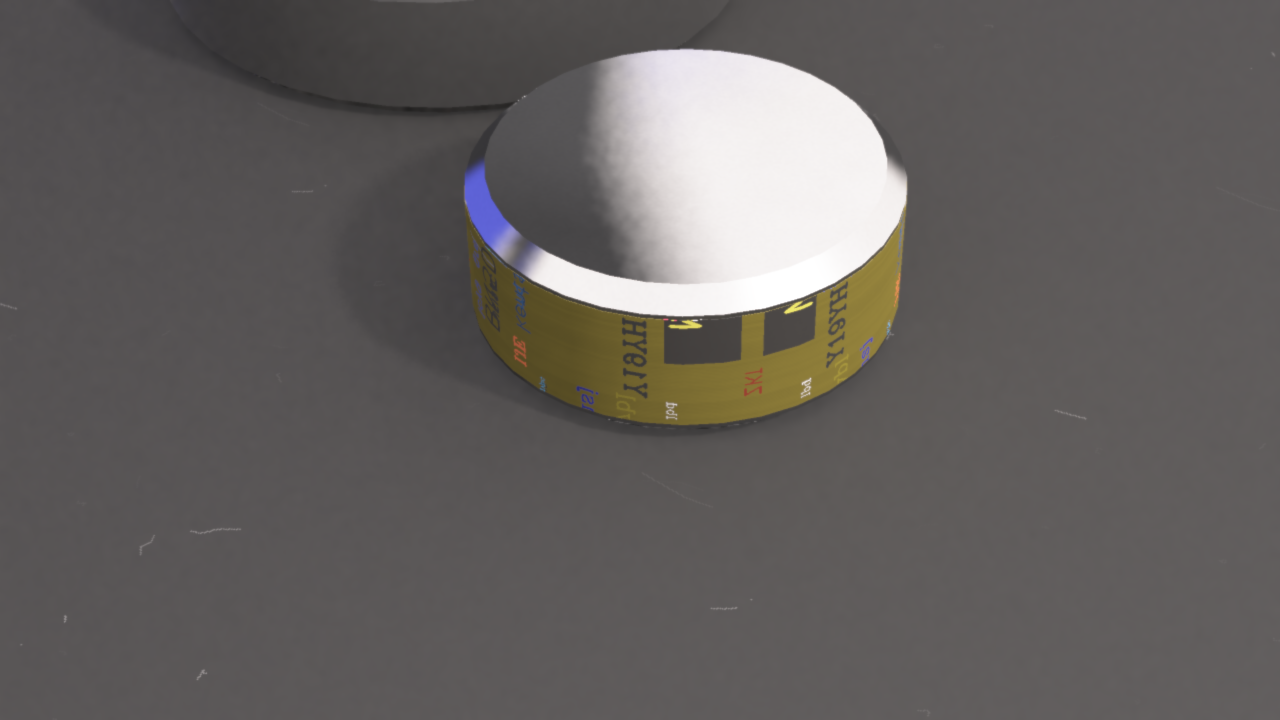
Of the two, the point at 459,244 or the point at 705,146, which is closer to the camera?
the point at 705,146

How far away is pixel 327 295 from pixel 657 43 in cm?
10.5

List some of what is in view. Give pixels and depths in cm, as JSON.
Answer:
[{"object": "can", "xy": [685, 238], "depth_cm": 40.5}]

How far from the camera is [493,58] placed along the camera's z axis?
0.486 metres

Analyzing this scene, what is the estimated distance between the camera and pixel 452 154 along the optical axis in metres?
0.486

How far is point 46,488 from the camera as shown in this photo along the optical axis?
0.407 metres

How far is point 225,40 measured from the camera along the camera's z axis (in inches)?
19.89

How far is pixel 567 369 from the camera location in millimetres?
410

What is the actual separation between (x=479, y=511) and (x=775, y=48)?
0.165 m

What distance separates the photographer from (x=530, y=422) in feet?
1.376

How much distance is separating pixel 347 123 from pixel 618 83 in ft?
0.264

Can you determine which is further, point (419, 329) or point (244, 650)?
point (419, 329)

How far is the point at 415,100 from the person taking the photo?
1.615ft

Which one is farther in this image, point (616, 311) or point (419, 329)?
point (419, 329)

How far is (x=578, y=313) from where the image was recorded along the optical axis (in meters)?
0.400

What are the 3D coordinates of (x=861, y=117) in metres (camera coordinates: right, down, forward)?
(0.043, -0.047, 0.433)

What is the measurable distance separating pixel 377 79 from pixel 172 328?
0.267ft

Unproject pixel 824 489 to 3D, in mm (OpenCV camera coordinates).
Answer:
(34, 24, 405)
